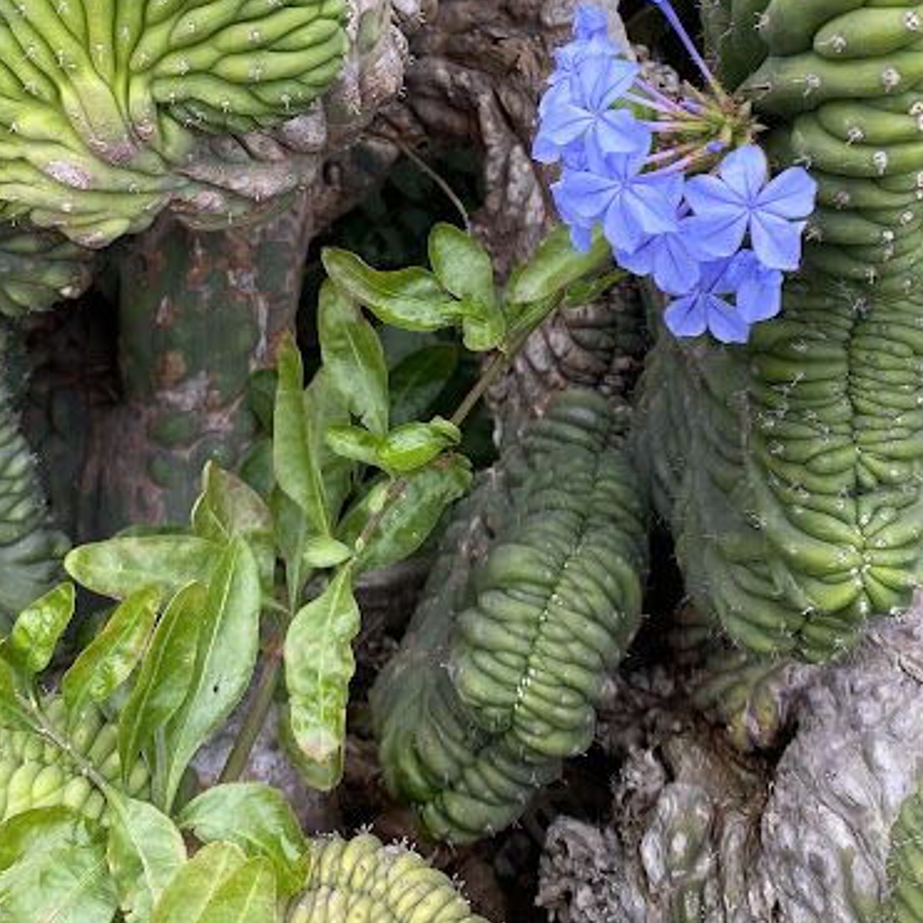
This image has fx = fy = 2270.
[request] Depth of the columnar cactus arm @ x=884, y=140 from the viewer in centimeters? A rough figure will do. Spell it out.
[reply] forty-six centimetres
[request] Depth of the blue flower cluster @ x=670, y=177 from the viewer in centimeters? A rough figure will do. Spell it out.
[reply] forty-seven centimetres
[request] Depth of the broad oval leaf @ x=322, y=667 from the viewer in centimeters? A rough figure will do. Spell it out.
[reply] fifty-one centimetres
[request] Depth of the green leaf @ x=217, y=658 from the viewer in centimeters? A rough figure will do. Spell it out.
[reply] fifty centimetres
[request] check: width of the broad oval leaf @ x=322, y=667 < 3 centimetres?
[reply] yes
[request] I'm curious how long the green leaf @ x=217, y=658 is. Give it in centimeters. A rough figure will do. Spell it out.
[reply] six centimetres
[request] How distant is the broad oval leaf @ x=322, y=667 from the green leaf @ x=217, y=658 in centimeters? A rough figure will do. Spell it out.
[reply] three centimetres
